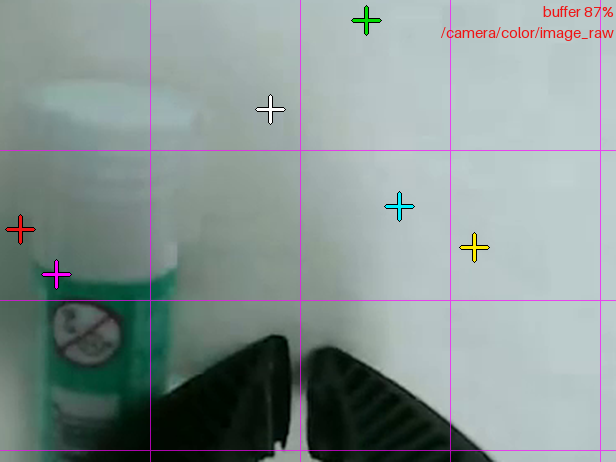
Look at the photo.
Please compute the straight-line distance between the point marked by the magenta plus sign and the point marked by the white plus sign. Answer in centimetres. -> 4 centimetres.
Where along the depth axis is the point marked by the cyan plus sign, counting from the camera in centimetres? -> 13 centimetres.
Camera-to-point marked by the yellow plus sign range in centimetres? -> 13 centimetres.
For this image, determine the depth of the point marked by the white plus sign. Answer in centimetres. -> 12 centimetres.
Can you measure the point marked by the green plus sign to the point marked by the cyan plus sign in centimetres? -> 3 centimetres.
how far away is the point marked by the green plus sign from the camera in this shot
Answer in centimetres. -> 12 centimetres.
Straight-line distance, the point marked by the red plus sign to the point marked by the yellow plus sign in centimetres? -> 8 centimetres.
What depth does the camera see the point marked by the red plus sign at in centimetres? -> 13 centimetres.
